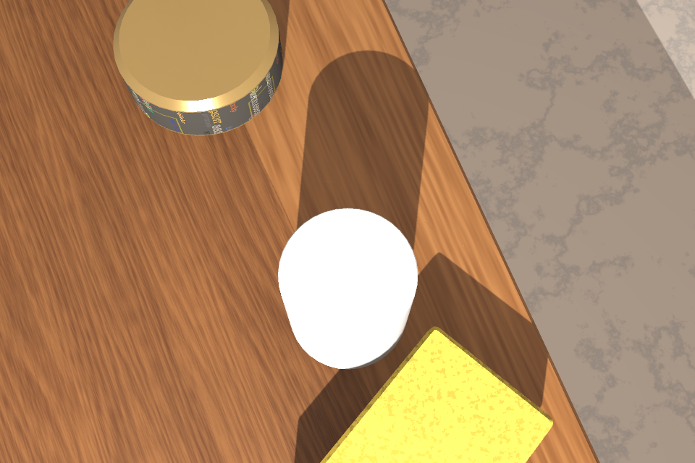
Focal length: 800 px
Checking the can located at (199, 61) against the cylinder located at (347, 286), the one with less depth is the cylinder.
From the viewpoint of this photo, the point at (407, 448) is 34.8cm away.
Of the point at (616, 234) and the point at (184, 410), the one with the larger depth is the point at (616, 234).
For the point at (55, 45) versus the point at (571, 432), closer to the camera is the point at (571, 432).
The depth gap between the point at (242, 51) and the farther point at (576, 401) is 75.3cm.
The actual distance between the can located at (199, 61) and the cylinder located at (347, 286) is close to 14.9cm.
